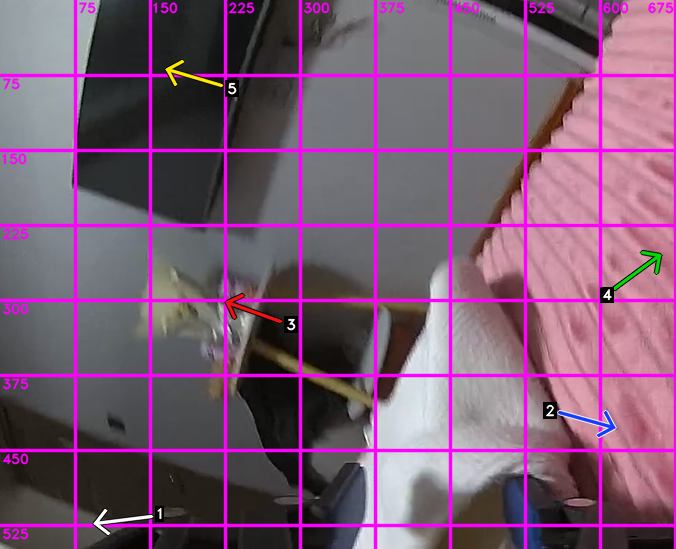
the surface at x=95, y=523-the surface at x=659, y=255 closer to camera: The surface at x=659, y=255.
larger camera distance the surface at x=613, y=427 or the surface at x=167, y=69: The surface at x=167, y=69.
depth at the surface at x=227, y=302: 1.7 m.
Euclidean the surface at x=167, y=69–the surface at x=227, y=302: 0.8 m.
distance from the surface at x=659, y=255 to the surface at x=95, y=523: 3.3 m.
